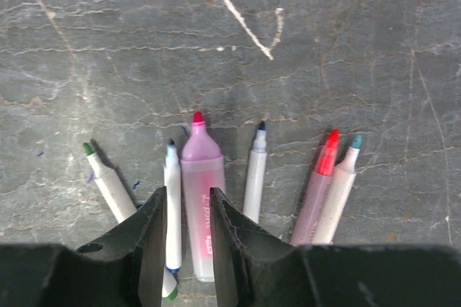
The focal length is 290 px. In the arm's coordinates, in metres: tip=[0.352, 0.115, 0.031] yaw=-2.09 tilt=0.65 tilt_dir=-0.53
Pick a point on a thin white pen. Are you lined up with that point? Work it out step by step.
Thin white pen: pixel (172, 172)
Spot straight below the gripper: (188, 186)
Error right in the picture ≈ -0.009 m
Error up in the picture ≈ 0.005 m
Picture right, in the arm's axes = (cos(yaw), sin(yaw)) = (cos(-2.09), sin(-2.09)) = (-0.496, -0.868)
Picture up, in the arm's axes = (-sin(yaw), cos(yaw)) = (0.868, -0.496)
Move = error right × picture right + error up × picture up = -0.009 × (-0.496, -0.868) + 0.005 × (0.868, -0.496) = (0.009, 0.005) m
New position = tip + move = (0.352, 0.115) + (0.009, 0.005) = (0.361, 0.120) m
Length of the move = √(0.009² + 0.005²) = 0.010 m
Lined up (within 0.02 m)? 0.010 < 0.02, so yes
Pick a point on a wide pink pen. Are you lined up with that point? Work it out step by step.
Wide pink pen: pixel (202, 154)
Spot straight below the gripper: (188, 186)
Error right in the picture ≈ 0.007 m
Error up in the picture ≈ 0.019 m
Picture right, in the arm's axes = (cos(yaw), sin(yaw)) = (cos(-2.09), sin(-2.09)) = (-0.496, -0.868)
Picture up, in the arm's axes = (-sin(yaw), cos(yaw)) = (0.868, -0.496)
Move = error right × picture right + error up × picture up = 0.007 × (-0.496, -0.868) + 0.019 × (0.868, -0.496) = (0.013, -0.015) m
New position = tip + move = (0.352, 0.115) + (0.013, -0.015) = (0.365, 0.100) m
Length of the move = √(0.013² + (-0.015)²) = 0.01985 m
Lined up (within 0.02 m)? 0.01985 < 0.02, so yes
